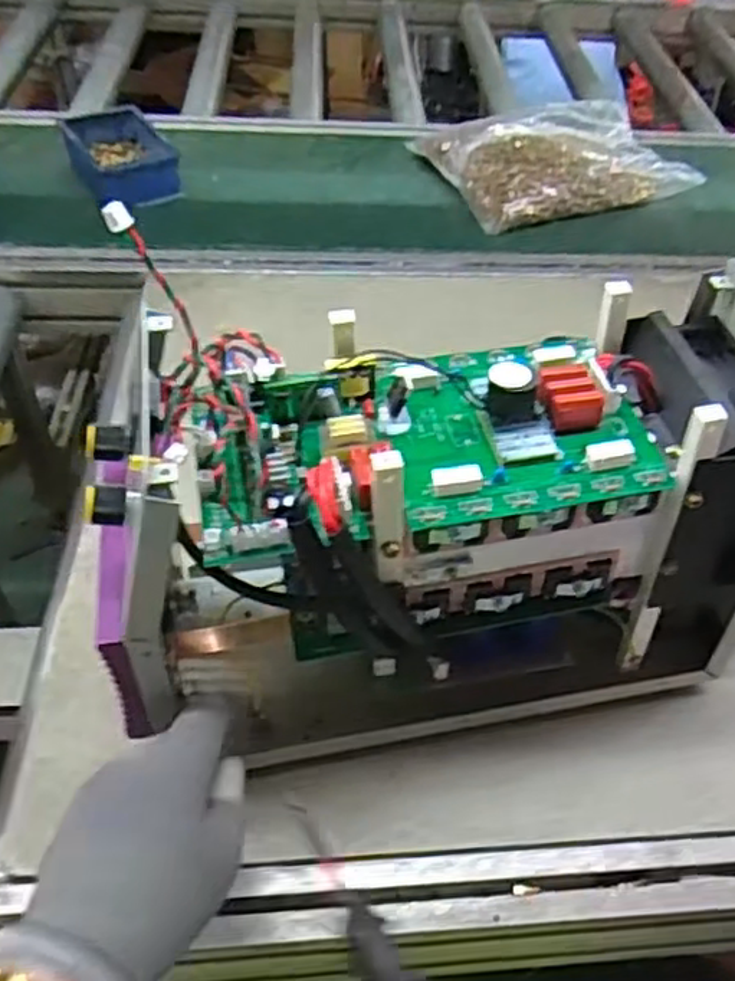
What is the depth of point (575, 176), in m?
1.022
